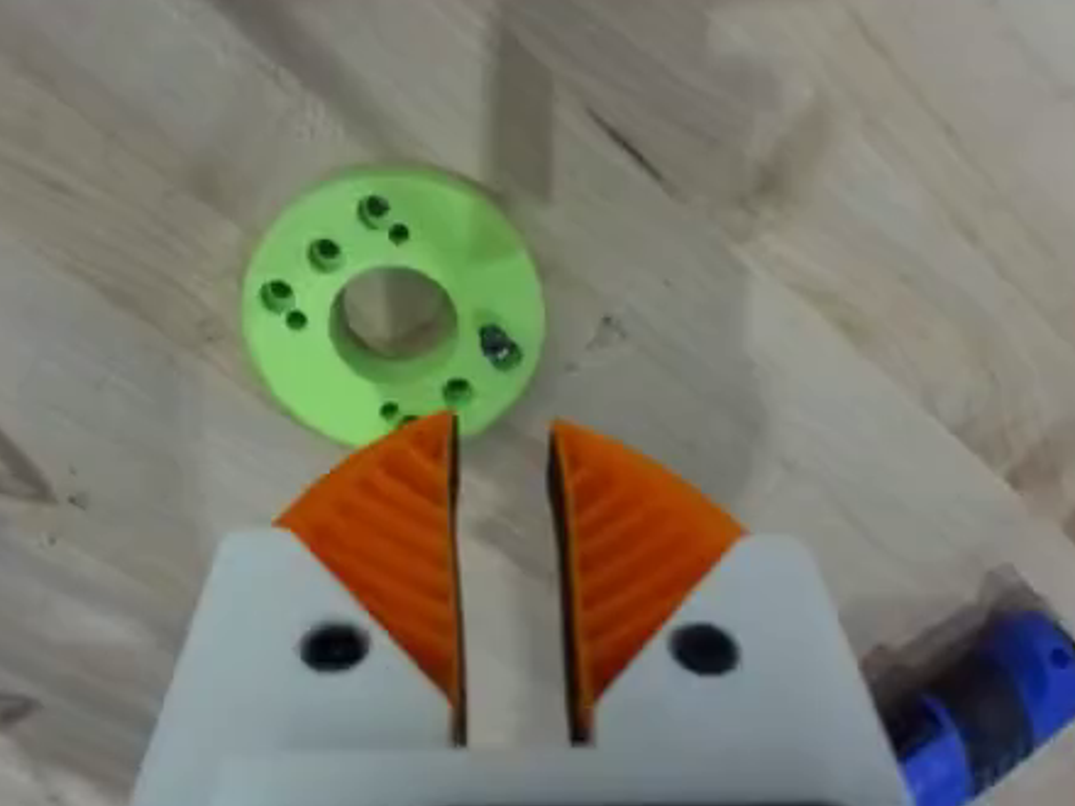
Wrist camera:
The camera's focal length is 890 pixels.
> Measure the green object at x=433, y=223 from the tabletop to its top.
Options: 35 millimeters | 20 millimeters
20 millimeters
